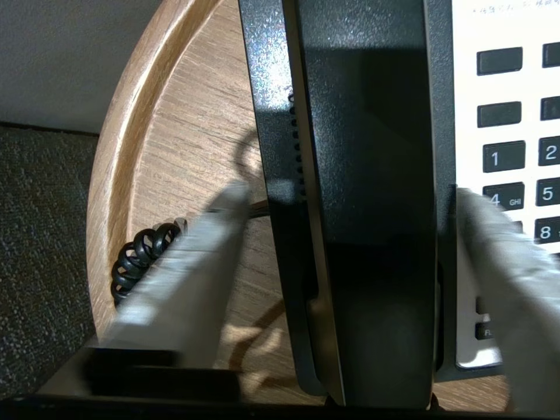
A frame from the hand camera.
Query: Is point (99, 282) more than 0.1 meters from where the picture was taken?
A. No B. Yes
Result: B.
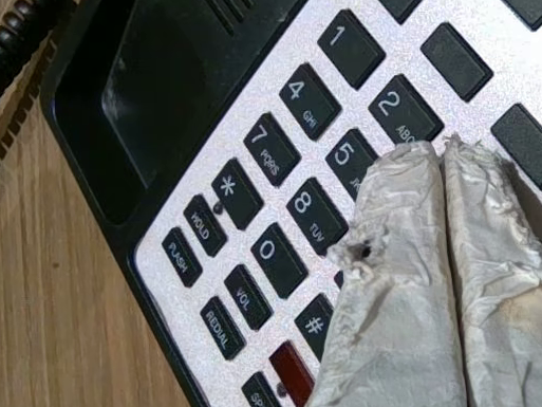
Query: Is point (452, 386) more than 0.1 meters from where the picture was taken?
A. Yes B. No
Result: B.
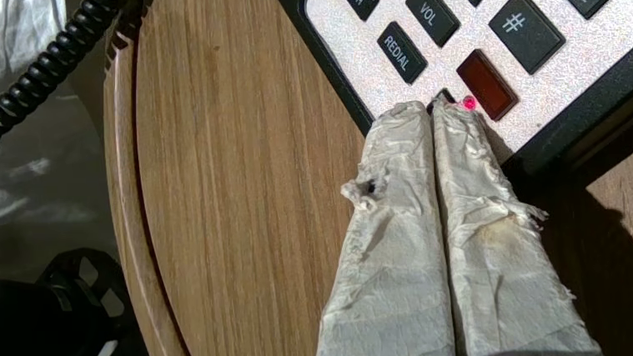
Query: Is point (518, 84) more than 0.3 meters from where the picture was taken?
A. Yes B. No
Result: B.
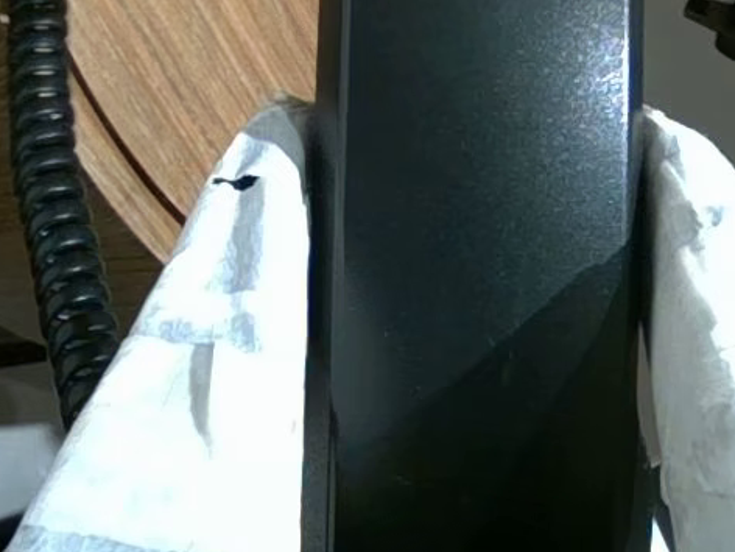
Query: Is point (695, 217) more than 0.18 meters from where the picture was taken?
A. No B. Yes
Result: A.
